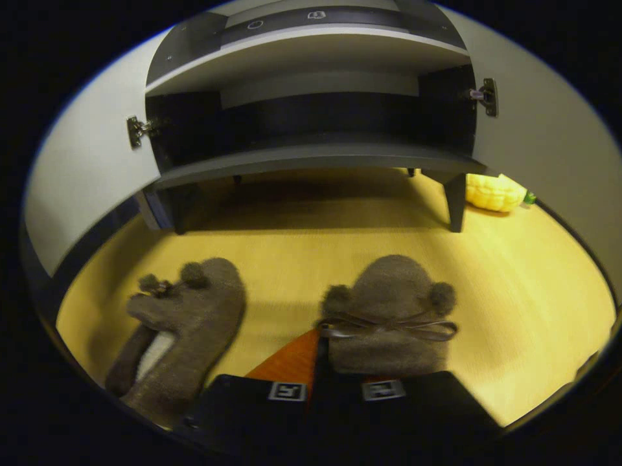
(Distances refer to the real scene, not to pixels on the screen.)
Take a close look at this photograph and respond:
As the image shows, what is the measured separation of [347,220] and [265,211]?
0.516ft

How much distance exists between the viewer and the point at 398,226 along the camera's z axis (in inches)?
11.84

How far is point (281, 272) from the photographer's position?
26.4cm

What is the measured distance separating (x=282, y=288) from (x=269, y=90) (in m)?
0.485

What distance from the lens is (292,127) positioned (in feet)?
1.445

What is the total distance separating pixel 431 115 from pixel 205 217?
502mm

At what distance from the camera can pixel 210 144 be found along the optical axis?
426mm

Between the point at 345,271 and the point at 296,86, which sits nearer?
the point at 345,271

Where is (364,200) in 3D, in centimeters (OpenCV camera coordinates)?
(9.9, -6.8, 37.2)

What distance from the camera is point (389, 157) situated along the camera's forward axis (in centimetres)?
19.9

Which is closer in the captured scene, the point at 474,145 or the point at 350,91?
the point at 474,145

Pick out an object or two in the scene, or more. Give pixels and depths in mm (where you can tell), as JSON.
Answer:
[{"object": "floor", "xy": [302, 245], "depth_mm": 300}, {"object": "cabinet", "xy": [315, 155]}]

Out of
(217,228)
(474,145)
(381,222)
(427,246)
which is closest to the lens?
(474,145)

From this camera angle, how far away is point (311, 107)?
40.0cm

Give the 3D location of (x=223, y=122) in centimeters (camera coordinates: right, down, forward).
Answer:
(-23.4, -32.5, 43.2)

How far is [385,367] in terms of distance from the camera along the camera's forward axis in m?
0.084

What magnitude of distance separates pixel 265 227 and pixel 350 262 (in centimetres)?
16.2

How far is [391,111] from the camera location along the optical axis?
373 millimetres
